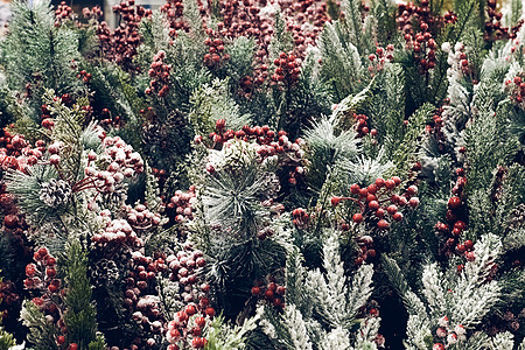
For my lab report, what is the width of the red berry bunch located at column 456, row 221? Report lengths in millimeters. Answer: 56 millimeters.
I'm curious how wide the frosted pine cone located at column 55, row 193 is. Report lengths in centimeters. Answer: 5.3 centimeters.
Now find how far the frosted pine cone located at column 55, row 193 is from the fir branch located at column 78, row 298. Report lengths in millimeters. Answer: 191 millimeters.
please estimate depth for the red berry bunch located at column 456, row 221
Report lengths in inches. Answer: 61.5 inches.
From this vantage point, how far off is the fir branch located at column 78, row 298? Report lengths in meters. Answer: 1.347 meters.
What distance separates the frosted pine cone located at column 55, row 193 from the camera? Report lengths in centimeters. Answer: 142.4 centimeters.
